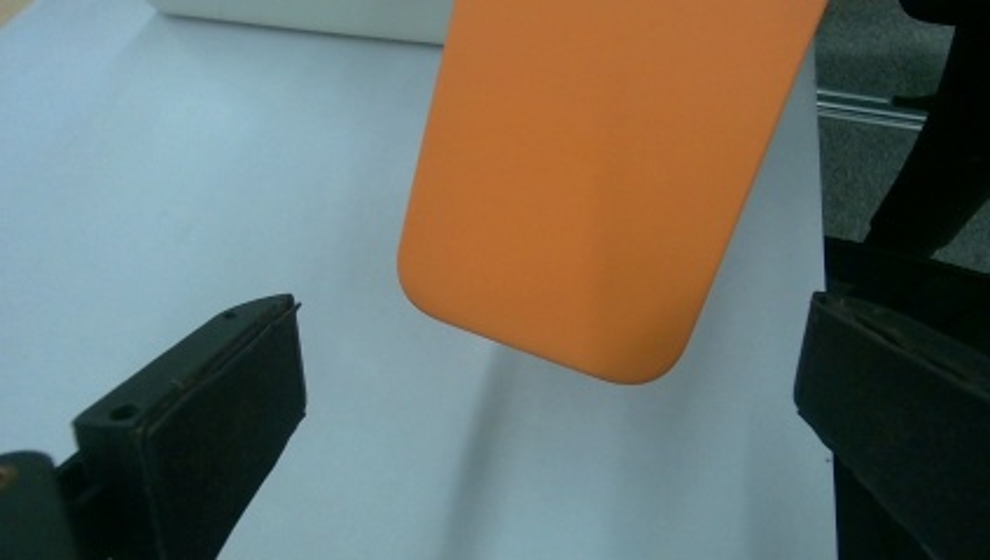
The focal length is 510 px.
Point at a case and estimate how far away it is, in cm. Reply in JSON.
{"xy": [608, 176], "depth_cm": 11.4}
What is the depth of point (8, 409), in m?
0.200
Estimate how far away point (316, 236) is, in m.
0.234
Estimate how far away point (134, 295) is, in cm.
22.3
